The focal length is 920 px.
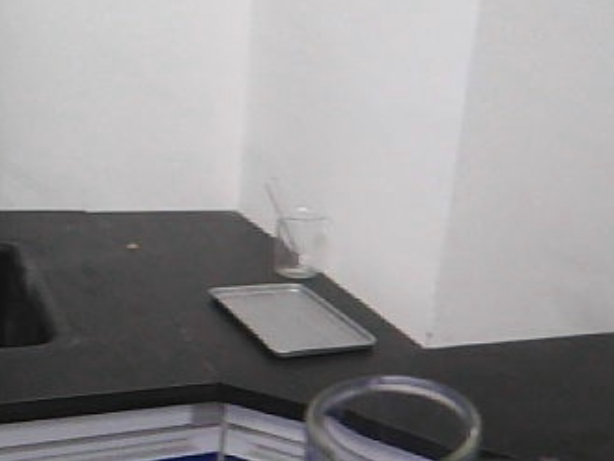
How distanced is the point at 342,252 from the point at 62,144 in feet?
1.854

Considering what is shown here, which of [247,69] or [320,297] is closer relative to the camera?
[320,297]

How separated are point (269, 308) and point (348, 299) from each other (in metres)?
0.135

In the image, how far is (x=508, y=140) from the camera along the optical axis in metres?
1.138

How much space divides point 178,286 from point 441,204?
411 mm

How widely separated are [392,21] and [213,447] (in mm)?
598

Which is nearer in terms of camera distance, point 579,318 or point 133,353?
point 133,353

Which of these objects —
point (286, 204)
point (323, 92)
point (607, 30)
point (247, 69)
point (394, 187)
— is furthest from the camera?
point (247, 69)

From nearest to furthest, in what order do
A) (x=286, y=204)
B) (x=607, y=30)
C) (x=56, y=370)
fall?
(x=56, y=370), (x=607, y=30), (x=286, y=204)

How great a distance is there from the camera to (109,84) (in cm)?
165.1

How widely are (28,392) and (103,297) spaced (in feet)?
0.996

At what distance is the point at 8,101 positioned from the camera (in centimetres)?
159.3

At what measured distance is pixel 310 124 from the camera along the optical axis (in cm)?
148.4

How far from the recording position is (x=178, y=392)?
1.013 m

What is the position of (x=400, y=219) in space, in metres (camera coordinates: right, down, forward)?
(0.126, -0.015, 1.235)

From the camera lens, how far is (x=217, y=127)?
1747 mm

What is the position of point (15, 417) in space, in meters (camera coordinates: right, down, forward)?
(-0.291, 0.189, 0.950)

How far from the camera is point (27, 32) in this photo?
5.179 ft

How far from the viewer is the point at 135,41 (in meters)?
1.650

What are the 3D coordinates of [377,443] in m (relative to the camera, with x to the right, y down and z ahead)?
(0.008, 0.025, 0.107)

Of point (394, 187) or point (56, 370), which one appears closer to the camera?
point (56, 370)

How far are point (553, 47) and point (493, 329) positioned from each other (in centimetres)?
37.0

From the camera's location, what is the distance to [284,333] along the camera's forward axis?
1.169m
